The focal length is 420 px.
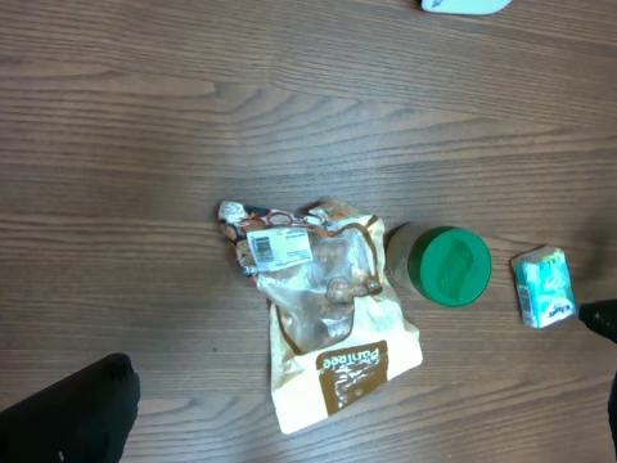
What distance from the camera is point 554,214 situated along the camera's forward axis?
1.425 ft

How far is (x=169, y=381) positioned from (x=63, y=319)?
10.3 centimetres

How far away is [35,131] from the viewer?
1.174 ft

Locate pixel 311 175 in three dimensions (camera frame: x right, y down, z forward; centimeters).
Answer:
(0.4, -5.2, 39.2)

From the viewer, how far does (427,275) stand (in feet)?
1.078

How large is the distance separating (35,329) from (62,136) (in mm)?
163

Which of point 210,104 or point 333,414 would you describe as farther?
point 333,414

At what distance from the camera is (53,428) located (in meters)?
0.077

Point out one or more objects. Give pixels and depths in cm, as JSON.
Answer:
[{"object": "jar lid", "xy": [453, 265], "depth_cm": 33.2}]

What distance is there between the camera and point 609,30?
0.426m

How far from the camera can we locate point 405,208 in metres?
0.408

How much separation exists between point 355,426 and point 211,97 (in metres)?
0.345

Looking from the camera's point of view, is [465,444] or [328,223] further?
[465,444]

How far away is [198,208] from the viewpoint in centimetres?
38.1

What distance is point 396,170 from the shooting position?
0.404 metres

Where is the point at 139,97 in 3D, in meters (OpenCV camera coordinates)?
(-0.141, -0.113, 0.366)

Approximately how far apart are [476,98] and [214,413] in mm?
400

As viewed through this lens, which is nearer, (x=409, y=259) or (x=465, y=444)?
(x=409, y=259)
